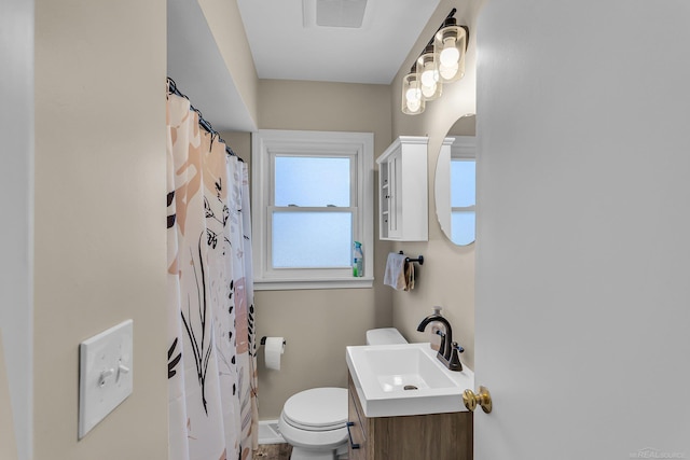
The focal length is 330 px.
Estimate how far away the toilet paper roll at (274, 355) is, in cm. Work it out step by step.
Endpoints: (274, 336), (273, 370)
Physical span ≈ 22.1 cm
Span in pixels = sqrt((274 - 273)^2 + (370 - 336)^2) = 34 px
Depth = focal length * physical span / span in pixels = 330 * 22.1 / 34 = 214.5 cm
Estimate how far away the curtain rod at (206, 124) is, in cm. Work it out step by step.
Endpoints: (166, 78), (238, 160)
Physical span ≈ 42.2 cm
Span in pixels = sqrt((238 - 166)^2 + (160 - 78)^2) = 109 px
Depth = focal length * physical span / span in pixels = 330 * 42.2 / 109 = 127.8 cm
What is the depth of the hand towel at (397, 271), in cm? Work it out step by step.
Endpoints: (400, 253), (394, 289)
Physical span ≈ 22.1 cm
Span in pixels = sqrt((400 - 394)^2 + (289 - 253)^2) = 36 px
Depth = focal length * physical span / span in pixels = 330 * 22.1 / 36 = 202.6 cm
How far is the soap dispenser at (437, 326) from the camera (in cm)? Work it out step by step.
Endpoints: (438, 305), (436, 350)
Physical span ≈ 20.8 cm
Span in pixels = sqrt((438 - 436)^2 + (350 - 305)^2) = 45 px
Depth = focal length * physical span / span in pixels = 330 * 20.8 / 45 = 152.5 cm
